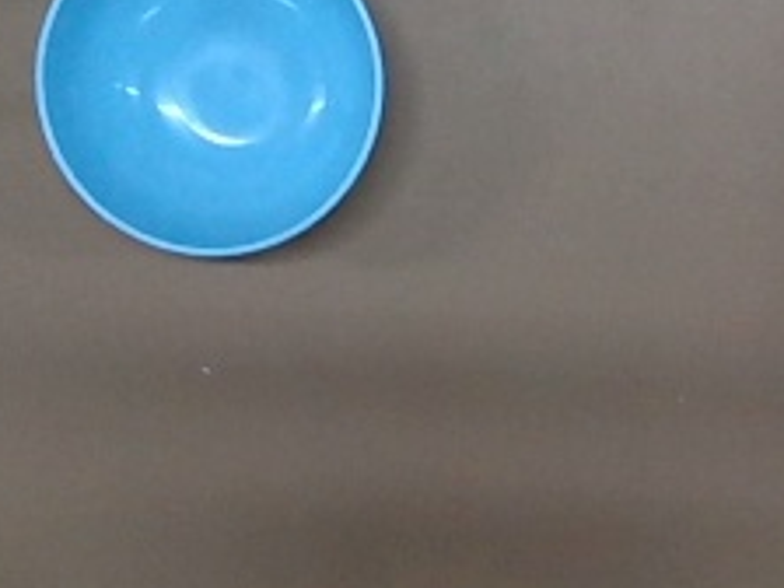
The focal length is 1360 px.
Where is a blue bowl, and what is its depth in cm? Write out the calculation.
Location: (208, 75)
Opposite edges: (53, 3), (366, 159)
Apparent size = sqrt((366 - 53)**2 + (159 - 3)**2) = 350 px
True size ~ 13.7 cm
Depth = focal length * true size / apparent size = 1360 * 13.7 / 350 = 53.2 cm
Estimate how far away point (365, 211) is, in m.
0.582
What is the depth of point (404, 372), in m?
0.589
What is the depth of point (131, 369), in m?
0.589
